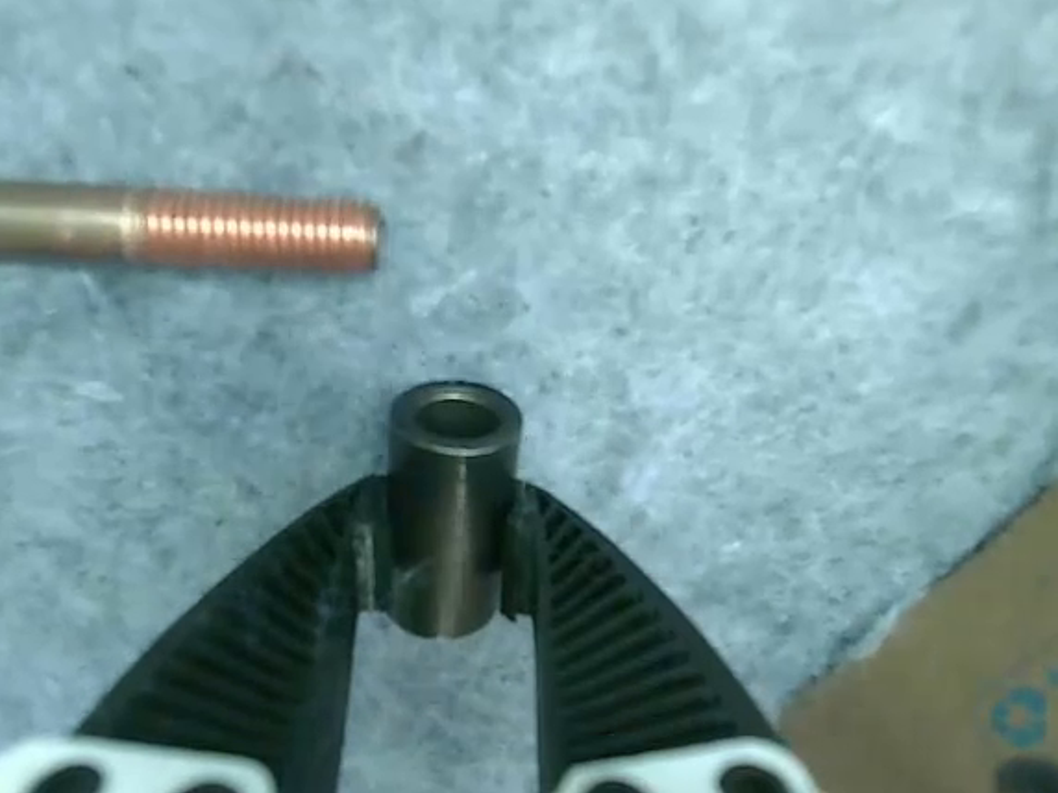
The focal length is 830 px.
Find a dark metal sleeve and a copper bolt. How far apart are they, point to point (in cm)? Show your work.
Dark metal sleeve: pixel (442, 451), depth ≈ 10.4 cm
Copper bolt: pixel (230, 230), depth ≈ 10.0 cm
Gap in the image plane ≈ 3.7 cm
Depth gap = 10.4 − 10.0 = 0.4 cm
Straight-line distance = √(gap in the image plane² + depth gap²) = √(3.7² + 0.4²) = 3.7 cm
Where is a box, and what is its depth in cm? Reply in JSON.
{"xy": [949, 712], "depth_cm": 11.9}
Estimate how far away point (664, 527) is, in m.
0.129
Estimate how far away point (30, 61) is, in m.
0.099
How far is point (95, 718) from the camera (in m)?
0.076
